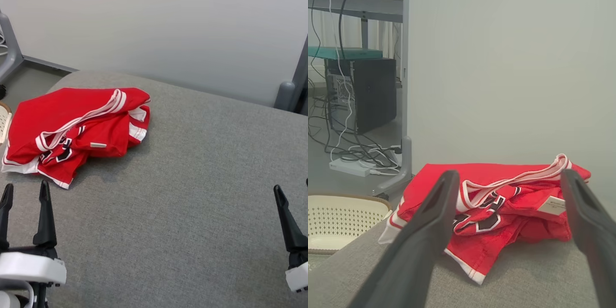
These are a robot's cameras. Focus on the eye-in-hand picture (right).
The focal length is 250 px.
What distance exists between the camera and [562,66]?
69.2 cm

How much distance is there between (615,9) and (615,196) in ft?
1.698

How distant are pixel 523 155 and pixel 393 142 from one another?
4.131 ft

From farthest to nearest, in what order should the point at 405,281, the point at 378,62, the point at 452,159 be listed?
the point at 378,62
the point at 452,159
the point at 405,281

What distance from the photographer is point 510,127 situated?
844mm

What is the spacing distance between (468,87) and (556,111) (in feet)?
1.039

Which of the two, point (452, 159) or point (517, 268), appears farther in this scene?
point (452, 159)

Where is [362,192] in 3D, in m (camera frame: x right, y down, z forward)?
(-0.449, 0.179, 1.270)

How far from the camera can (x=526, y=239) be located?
0.995 ft

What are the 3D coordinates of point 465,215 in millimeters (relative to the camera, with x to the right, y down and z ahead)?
(4, 69, 287)

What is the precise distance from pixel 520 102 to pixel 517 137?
0.393ft

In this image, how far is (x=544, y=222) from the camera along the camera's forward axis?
27.8 cm

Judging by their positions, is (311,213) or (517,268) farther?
(311,213)

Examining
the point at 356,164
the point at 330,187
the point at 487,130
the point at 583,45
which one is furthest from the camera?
the point at 356,164

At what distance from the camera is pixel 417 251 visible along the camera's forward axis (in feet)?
0.240

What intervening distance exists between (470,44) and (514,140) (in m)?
0.348

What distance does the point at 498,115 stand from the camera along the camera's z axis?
2.806 feet

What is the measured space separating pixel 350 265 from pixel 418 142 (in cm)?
80.8

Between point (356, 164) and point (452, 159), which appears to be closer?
point (452, 159)

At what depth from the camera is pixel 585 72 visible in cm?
66.1

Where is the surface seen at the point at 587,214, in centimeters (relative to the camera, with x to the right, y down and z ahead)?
(3.7, 1.8, 7.1)

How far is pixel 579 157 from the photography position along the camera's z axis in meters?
0.732

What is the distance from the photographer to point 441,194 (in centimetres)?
9.0
